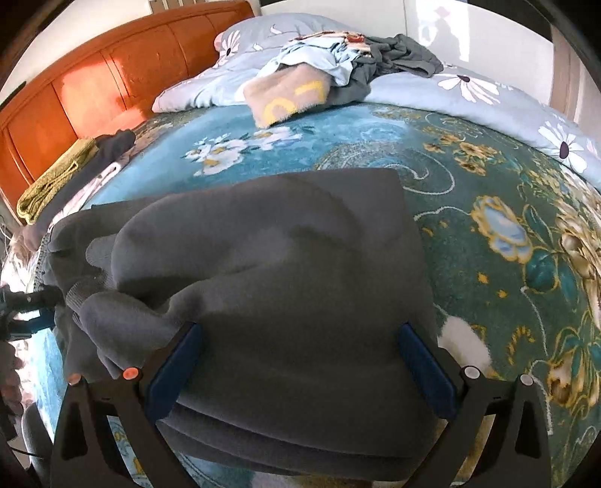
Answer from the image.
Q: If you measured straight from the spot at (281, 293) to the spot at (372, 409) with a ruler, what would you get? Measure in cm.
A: 7.5 centimeters
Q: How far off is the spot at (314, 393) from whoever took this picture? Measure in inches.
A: 3.7 inches
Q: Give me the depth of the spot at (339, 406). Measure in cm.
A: 8.8 centimeters
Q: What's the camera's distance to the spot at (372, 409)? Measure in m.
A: 0.086 meters
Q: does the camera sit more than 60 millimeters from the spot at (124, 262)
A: yes
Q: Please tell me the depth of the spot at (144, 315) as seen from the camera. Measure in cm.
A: 11.9 centimeters
